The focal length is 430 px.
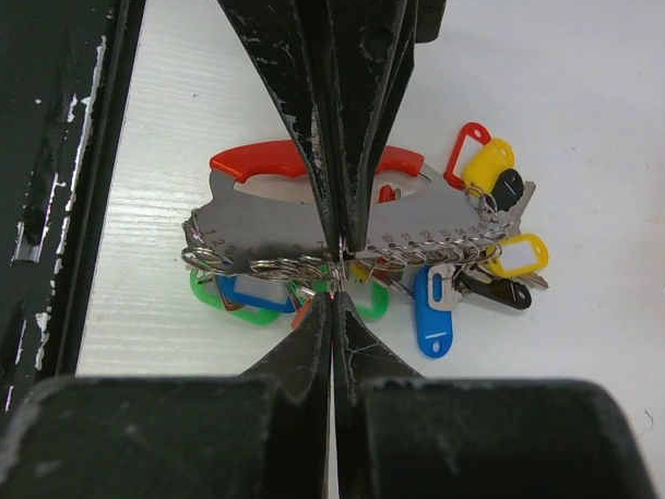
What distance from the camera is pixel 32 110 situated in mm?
208

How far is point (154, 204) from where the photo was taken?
21.1cm

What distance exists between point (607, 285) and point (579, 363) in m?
0.05

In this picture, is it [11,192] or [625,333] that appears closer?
[11,192]

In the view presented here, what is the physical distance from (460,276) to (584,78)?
18.0 cm

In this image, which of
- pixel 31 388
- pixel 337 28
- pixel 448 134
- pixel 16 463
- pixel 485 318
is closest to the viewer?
pixel 16 463

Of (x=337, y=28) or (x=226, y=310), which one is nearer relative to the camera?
(x=337, y=28)

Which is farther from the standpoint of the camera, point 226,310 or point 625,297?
point 625,297

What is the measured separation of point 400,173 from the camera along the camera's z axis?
0.24 metres

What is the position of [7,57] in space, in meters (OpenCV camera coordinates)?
(-0.159, -0.094, 0.209)

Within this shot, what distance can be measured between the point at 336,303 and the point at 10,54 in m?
0.21

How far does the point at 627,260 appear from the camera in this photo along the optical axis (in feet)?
0.85

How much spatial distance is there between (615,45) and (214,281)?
1.034 feet

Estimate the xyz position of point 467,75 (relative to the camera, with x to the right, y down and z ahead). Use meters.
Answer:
(0.085, -0.109, 0.265)

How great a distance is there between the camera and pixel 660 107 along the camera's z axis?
0.956 ft

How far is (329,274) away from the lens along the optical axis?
6.38 inches

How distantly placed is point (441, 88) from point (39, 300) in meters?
0.24

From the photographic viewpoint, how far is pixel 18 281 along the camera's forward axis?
0.19 metres

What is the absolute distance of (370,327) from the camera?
8.62 inches

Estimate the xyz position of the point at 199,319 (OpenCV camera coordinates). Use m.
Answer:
(-0.063, 0.033, 0.203)

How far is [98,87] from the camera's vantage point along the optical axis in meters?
0.22

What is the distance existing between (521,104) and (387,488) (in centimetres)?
28.7

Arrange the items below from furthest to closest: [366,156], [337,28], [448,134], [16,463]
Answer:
[448,134] > [366,156] > [337,28] > [16,463]
